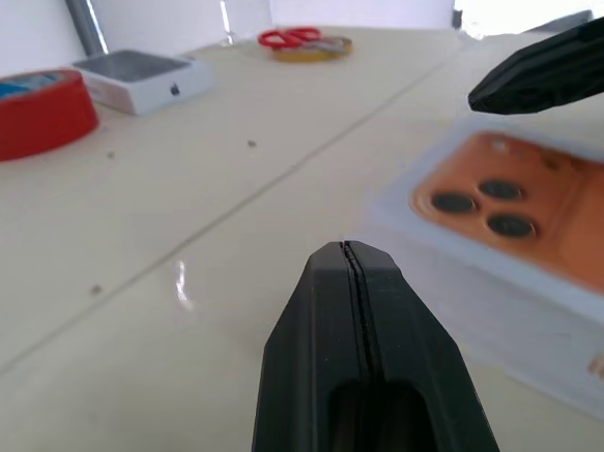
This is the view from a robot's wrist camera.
Please tell me the depth of the spot at (295,314) as seen from the camera. I need it in mm. Tell me briefly.
About 70 mm.
At what distance from the camera does the spot at (378,440) appear, in mm? Tell me briefly.
62 mm or so.
Give me the depth of the spot at (60,137). I need it in mm. Answer in a sentence.
Its depth is about 340 mm.
depth from camera for the spot at (346,327)
I need it in mm. Tell me briefly.
About 64 mm from the camera.
I'd like to know which is nearer the camera: the spot at (557,412) or the spot at (105,111). Tell me briefly.
Should be the spot at (557,412).
how far apart the spot at (346,327) and the spot at (60,137)
I need it in mm. Answer in a sentence.
The distance is about 357 mm.
If I'm looking through this camera, how far away is the spot at (448,356), in mm? Tell me briefly.
About 63 mm from the camera.
need distance the spot at (105,111) to the spot at (557,412)
I need it in mm. Tell me briefly.
approx 434 mm
